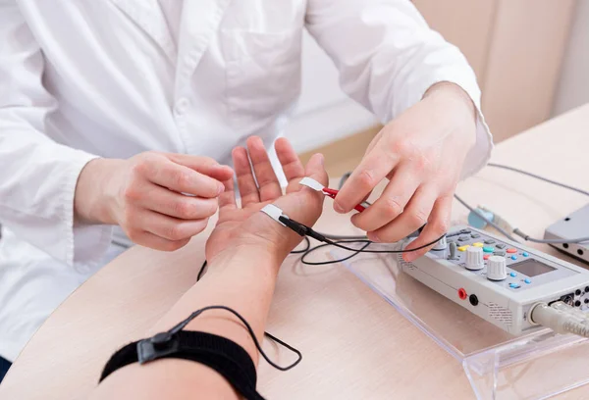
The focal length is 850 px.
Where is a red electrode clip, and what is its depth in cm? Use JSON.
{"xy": [330, 192], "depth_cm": 80.6}
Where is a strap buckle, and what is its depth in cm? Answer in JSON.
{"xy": [157, 347], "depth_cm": 63.6}
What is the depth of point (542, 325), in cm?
68.8
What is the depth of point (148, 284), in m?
0.809
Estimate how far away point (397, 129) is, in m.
0.788
